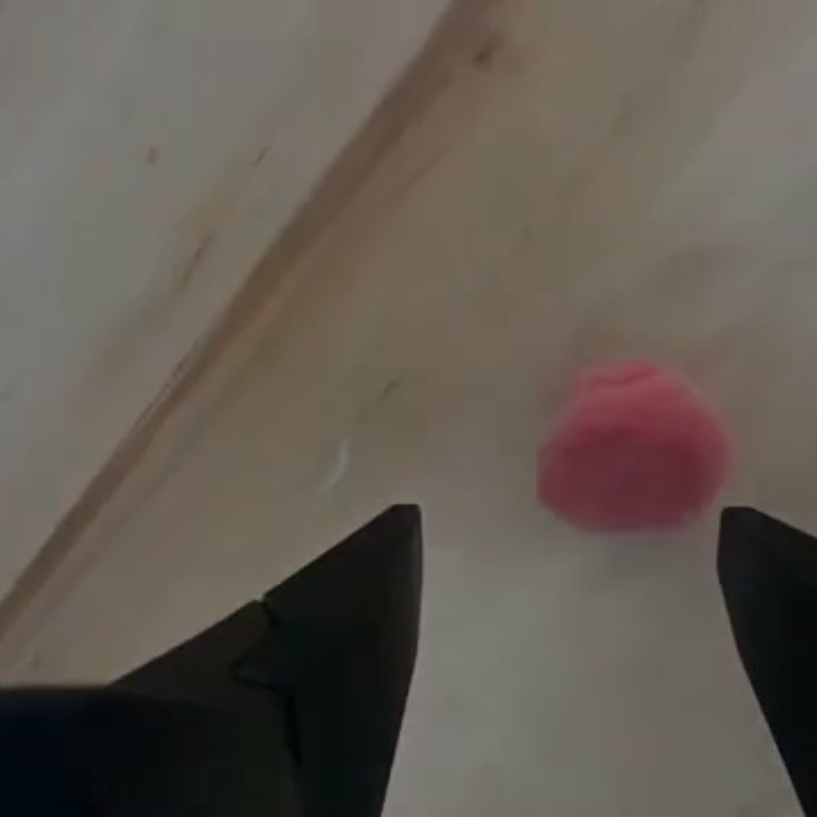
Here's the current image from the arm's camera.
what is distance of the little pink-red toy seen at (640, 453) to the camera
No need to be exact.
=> The camera is 12 cm from the little pink-red toy seen at (640, 453).
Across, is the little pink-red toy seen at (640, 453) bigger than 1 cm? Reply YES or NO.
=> YES
